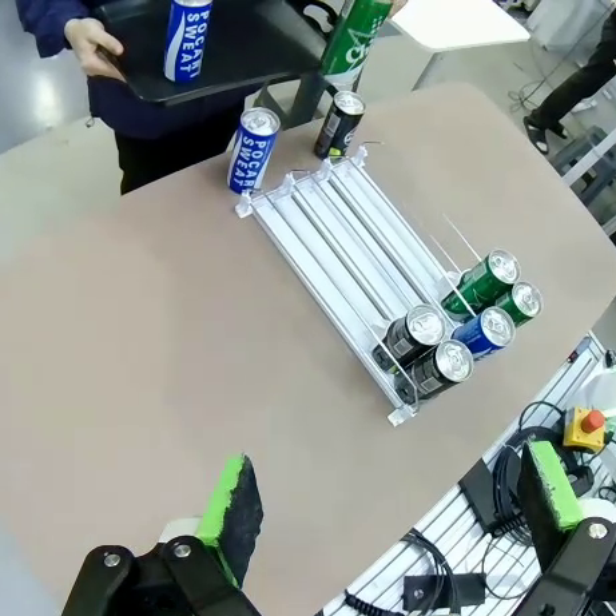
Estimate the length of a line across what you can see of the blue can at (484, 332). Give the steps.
Real size: about 4.9 cm
Edges: (475, 318), (497, 351)
Size in the image = sqrt((497 - 475)^2 + (351 - 318)^2) = 40 px
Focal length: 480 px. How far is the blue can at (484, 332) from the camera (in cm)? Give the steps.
Distance from the camera = focal length * real size / size in the image = 480 * 4.9 / 40 = 58.8 cm
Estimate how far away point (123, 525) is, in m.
0.469
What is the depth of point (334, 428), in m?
0.603
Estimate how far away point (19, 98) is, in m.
1.541
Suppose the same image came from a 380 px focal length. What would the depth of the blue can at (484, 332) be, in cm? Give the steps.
Distance from the camera = focal length * real size / size in the image = 380 * 4.9 / 40 = 46.6 cm
